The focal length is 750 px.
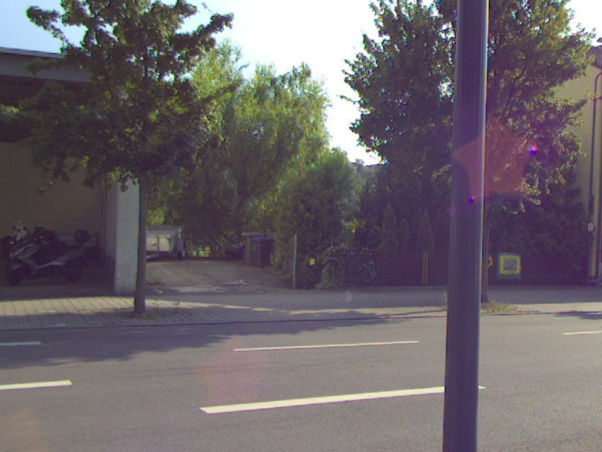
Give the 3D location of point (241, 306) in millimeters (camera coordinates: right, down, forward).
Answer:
(-1179, 1582, 15532)

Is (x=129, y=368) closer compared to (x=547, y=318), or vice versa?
(x=129, y=368)

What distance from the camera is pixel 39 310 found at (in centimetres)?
1430

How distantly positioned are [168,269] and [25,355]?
1165cm

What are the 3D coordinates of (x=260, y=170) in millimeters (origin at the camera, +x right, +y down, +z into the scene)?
(-1434, -2033, 28876)

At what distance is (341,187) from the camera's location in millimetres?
26178

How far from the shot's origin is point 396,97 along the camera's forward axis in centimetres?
1632

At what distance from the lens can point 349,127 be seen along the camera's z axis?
1689 centimetres

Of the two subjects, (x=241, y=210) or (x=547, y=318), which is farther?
(x=241, y=210)

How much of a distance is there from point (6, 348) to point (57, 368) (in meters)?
1.86

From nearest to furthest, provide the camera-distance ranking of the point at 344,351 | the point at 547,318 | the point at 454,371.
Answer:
the point at 454,371
the point at 344,351
the point at 547,318

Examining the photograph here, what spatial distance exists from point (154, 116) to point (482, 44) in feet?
40.8

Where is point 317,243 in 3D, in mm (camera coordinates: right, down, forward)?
(582, 520, 23712)

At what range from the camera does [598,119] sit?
2439 cm

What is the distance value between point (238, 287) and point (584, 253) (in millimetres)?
12385

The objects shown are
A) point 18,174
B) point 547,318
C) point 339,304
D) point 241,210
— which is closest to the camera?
point 547,318

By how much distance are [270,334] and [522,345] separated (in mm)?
3841

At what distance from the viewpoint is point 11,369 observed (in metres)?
8.59

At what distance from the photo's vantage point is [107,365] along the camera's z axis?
8.88 meters

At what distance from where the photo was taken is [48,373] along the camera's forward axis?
8026mm

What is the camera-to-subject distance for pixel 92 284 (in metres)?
18.5

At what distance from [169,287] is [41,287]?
280 centimetres

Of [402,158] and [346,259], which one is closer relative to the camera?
[402,158]
